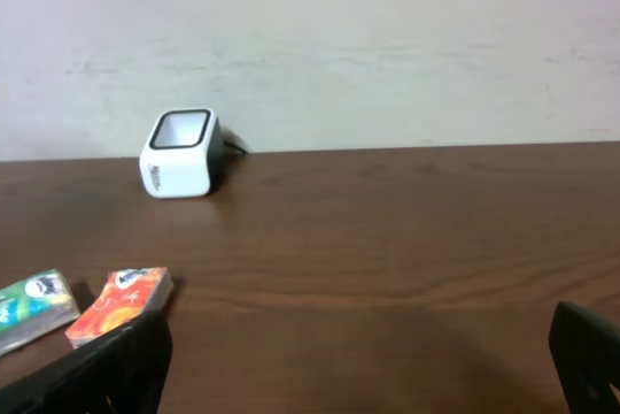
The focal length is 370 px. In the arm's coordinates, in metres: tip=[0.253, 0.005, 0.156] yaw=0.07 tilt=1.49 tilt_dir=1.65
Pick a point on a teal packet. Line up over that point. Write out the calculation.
Teal packet: at (33, 305)
Spot straight below the gripper: below the image
Gap right in the image ≈ -0.267 m
Gap up in the image ≈ 0.152 m
Image right, in the arm's axes = (cos(yaw), sin(yaw)) = (cos(0.07), sin(0.07)) = (0.998, 0.070)
Image up, in the arm's axes = (-sin(yaw), cos(yaw)) = (-0.070, 0.998)
Move = gap right · image right + gap up · image up = -0.267 · (0.998, 0.070) + 0.152 · (-0.070, 0.998) = (-0.277, 0.133) m
Goal = tip + move = (0.253, 0.005) + (-0.277, 0.133) = (-0.024, 0.138) m
Length of the move = √((-0.277)² + 0.133²) = 0.307 m
Already lined up (within 0.02 m)? 0.307 ≥ 0.02, so no
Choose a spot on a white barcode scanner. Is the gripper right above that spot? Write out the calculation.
White barcode scanner: at (181, 154)
Spot straight below the gripper: below the image
Gap right in the image ≈ -0.227 m
Gap up in the image ≈ 0.376 m
Image right, in the arm's axes = (cos(yaw), sin(yaw)) = (cos(0.07), sin(0.07)) = (0.998, 0.070)
Image up, in the arm's axes = (-sin(yaw), cos(yaw)) = (-0.070, 0.998)
Move = gap right · image right + gap up · image up = -0.227 · (0.998, 0.070) + 0.376 · (-0.070, 0.998) = (-0.253, 0.359) m
Goal = tip + move = (0.253, 0.005) + (-0.253, 0.359) = (0.000, 0.364) m
Length of the move = √((-0.253)² + 0.359²) = 0.439 m
Lined up (within 0.02 m)? 0.439 ≥ 0.02, so no
